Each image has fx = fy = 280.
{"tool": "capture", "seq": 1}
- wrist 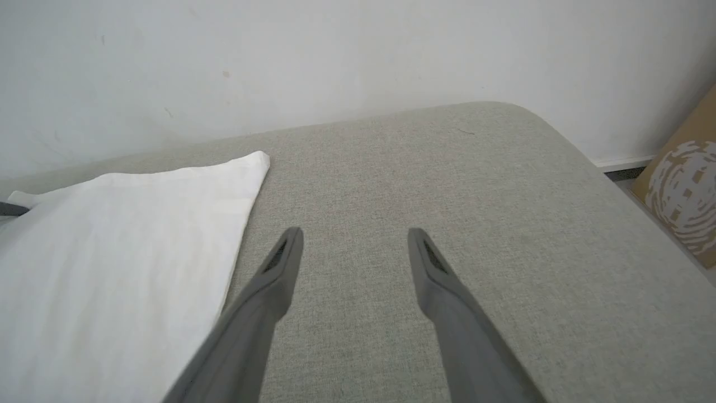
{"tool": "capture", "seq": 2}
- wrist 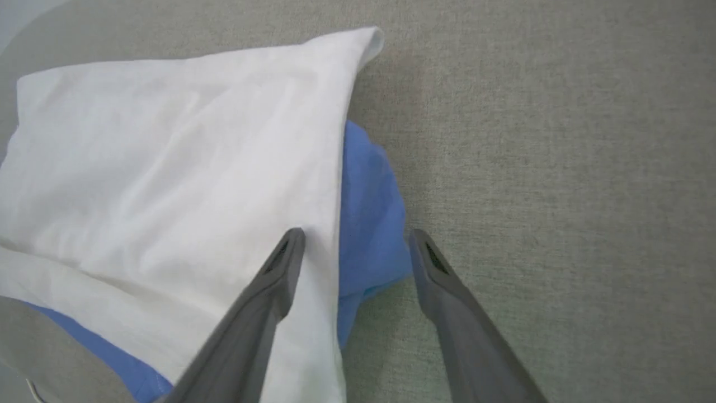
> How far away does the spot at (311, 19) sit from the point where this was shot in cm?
19.4 centimetres or so.
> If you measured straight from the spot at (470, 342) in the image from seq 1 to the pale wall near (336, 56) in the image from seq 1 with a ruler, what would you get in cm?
About 46.4 centimetres, straight-line.
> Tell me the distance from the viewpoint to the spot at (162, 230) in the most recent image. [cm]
Somewhere near 15.6 centimetres.
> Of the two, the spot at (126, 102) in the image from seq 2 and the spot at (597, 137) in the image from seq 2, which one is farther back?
The spot at (126, 102) in the image from seq 2 is more distant.
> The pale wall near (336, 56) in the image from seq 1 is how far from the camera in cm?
Estimated at 43.9 centimetres.
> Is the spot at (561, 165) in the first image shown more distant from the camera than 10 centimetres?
Yep
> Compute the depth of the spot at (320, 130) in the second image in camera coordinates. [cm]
That's 12.3 centimetres.
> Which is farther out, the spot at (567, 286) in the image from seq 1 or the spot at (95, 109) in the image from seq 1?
The spot at (95, 109) in the image from seq 1 sits farther back.
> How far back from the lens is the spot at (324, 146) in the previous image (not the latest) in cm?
34.0 centimetres.
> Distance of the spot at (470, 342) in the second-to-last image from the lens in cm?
Somewhere near 6.1 centimetres.
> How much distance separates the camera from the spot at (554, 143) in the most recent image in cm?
13.0 centimetres or so.
